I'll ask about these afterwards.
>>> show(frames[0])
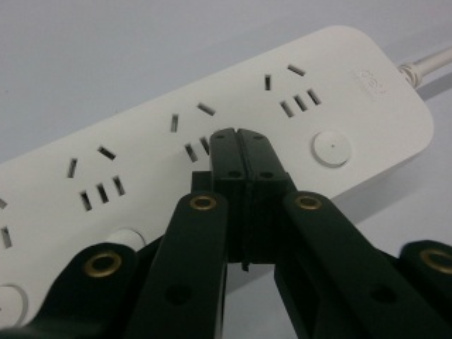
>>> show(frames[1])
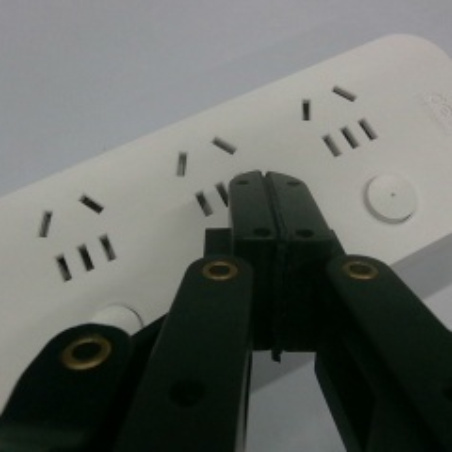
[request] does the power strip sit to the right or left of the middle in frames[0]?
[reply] Right
